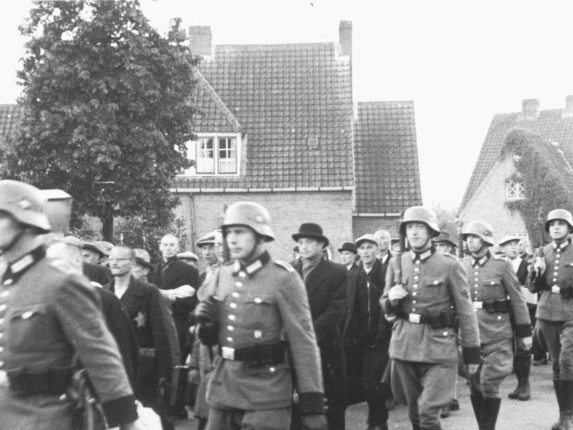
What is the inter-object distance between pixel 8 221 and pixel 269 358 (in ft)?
6.95

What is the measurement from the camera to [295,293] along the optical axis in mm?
6141

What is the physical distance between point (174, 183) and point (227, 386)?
55.5 feet

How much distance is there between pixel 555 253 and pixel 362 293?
243cm

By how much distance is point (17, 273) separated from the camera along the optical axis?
464 cm

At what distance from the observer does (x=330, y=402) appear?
9734 mm

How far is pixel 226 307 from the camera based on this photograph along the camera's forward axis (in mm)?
6233

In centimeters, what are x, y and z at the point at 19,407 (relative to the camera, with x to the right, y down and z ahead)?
(-133, 95, 449)

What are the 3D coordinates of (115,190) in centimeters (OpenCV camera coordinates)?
(-267, -39, 1406)

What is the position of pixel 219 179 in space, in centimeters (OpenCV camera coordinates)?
(-199, -103, 2652)

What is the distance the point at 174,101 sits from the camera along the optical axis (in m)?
18.4

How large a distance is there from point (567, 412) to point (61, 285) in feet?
23.8

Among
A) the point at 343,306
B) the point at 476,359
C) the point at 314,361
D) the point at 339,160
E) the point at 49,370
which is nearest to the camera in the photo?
the point at 49,370

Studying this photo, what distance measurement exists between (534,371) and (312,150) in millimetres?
11525

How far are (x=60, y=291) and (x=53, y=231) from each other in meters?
2.01

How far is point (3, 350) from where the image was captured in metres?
4.53

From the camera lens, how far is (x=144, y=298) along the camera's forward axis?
8.44 metres

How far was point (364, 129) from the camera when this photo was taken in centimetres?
2838

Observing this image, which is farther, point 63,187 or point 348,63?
point 348,63

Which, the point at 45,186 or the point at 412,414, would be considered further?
the point at 45,186

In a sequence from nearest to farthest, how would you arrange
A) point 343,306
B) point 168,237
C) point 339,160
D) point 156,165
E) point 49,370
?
1. point 49,370
2. point 343,306
3. point 168,237
4. point 156,165
5. point 339,160

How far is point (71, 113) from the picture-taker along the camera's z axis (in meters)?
14.3

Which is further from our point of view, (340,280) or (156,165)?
(156,165)
